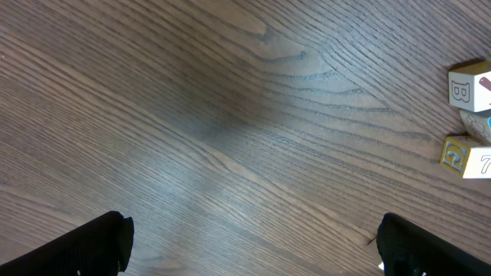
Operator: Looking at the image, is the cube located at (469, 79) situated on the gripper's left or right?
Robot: Right
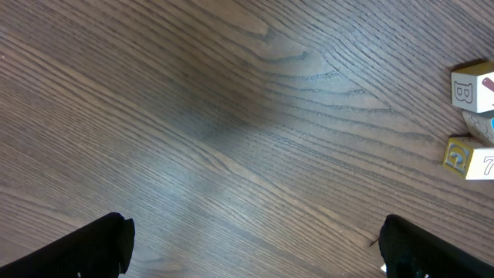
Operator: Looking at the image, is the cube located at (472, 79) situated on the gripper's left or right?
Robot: Right
